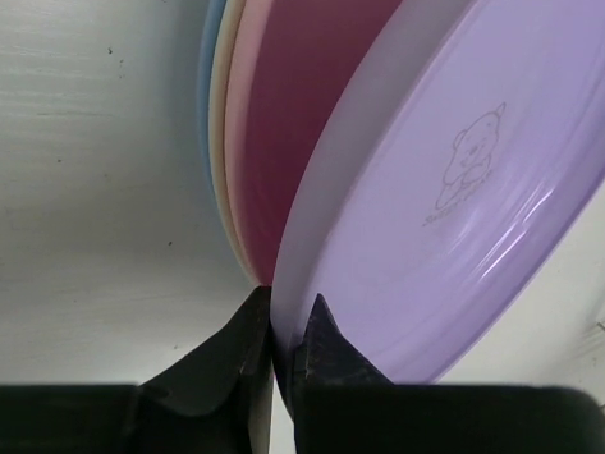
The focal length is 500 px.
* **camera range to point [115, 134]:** 0.158 m.
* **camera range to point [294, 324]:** 0.105 m.
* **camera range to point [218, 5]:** 0.156 m.
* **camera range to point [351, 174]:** 0.088 m.
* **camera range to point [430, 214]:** 0.170 m.
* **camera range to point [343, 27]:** 0.155 m.
